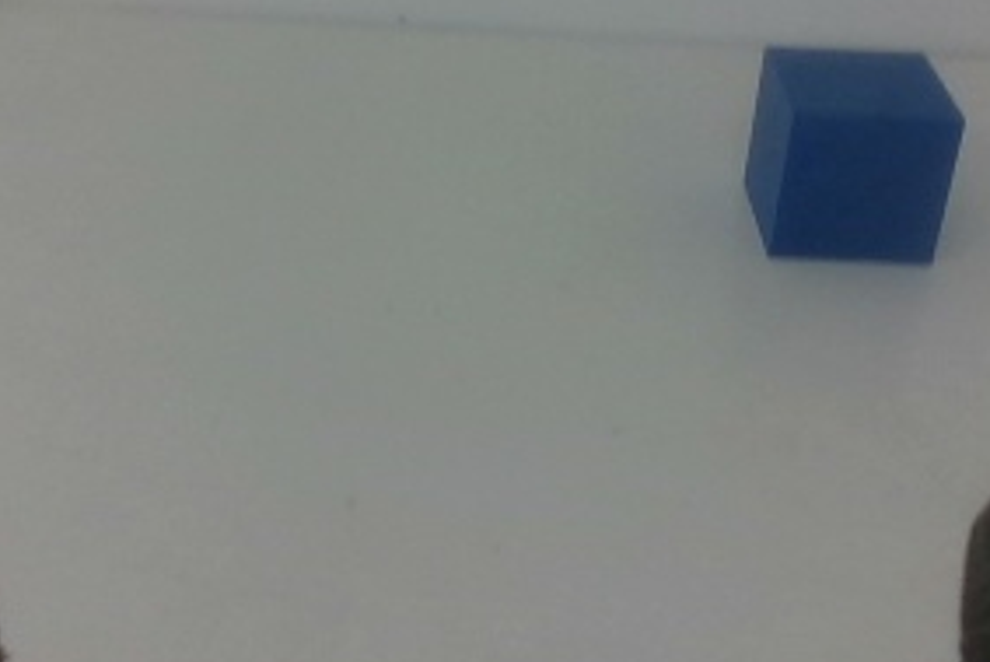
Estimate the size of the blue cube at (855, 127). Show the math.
True size: about 6.4 cm
Endpoints: (849, 257), (859, 54)
Size in the image = sqrt((859 - 849)^2 + (257 - 54)^2) = 203 px
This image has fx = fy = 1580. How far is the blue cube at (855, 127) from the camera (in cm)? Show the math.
Distance = focal length * true size / size in the image = 1580 * 6.4 / 203 = 49.8 cm
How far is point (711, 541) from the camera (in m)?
0.38
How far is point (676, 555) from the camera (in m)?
0.37
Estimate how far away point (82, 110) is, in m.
0.57
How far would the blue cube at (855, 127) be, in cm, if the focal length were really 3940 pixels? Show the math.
Distance = focal length * true size / size in the image = 3940 * 6.4 / 203 = 124.2 cm
